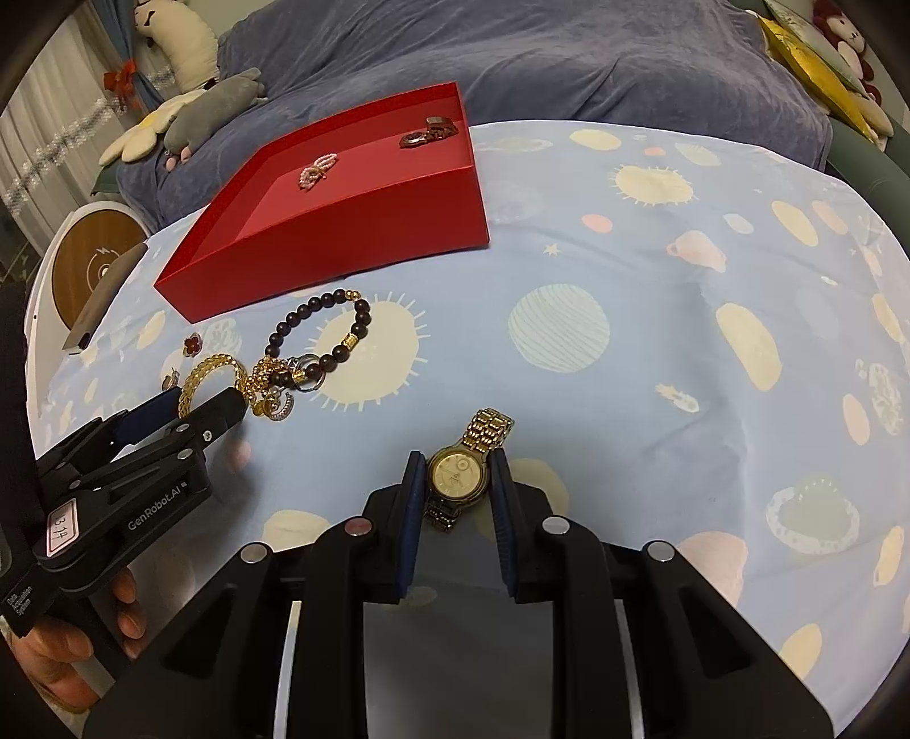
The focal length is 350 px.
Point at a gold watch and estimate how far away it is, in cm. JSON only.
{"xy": [459, 470], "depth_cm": 11.5}
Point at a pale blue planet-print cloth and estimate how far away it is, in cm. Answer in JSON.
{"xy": [683, 316], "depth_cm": 14.0}
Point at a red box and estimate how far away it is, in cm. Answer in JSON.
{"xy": [390, 203], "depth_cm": 15.9}
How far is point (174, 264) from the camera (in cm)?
20.2
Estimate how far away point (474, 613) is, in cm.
10.0
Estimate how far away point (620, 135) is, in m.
0.251
